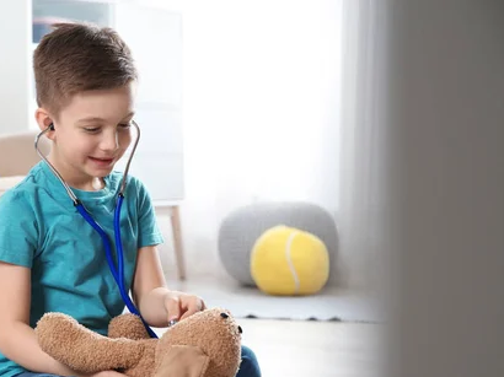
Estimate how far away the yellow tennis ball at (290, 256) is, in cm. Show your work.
Endpoints: (250, 260), (329, 260)
Physical size ≈ 26.9 cm
Size in pixels = 329 - 250 = 79 px
Focal length ≈ 1000 px
Depth = focal length × physical size / size in pixels = 1000 × 26.9 / 79 = 340.5 cm
